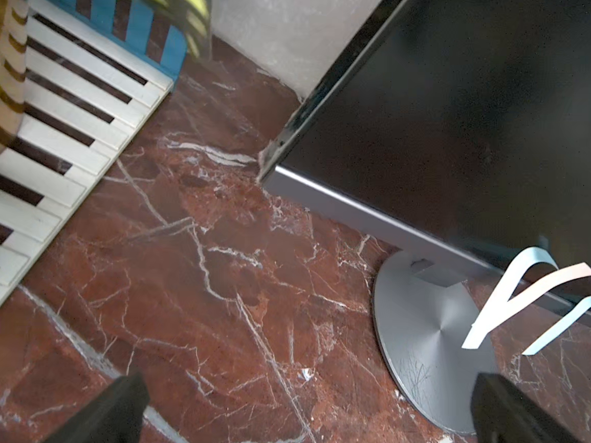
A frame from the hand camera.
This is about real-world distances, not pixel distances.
Operator: What is the direct line distance between the spot at pixel (210, 180) and the spot at pixel (201, 307)? Roughly is fine.
Robot: 124 mm
Operator: From where this photo was taken, how far away is the spot at pixel (201, 307)? Roughly is fine.
Robot: 299 mm
Operator: Measure the straight-line distance from the spot at pixel (182, 375) to the spot at pixel (567, 398). Roughly is fine.
Robot: 570 mm
Operator: Which of these two is further from the camera: the spot at pixel (440, 145), the spot at pixel (207, 280)?
Robot: The spot at pixel (207, 280)
Operator: Farther one, the spot at pixel (11, 44) or the spot at pixel (182, 375)?
Robot: The spot at pixel (182, 375)
Operator: Could you work out the distance between the spot at pixel (440, 145) and the spot at pixel (207, 280)? Roughly is fine.
Robot: 237 mm
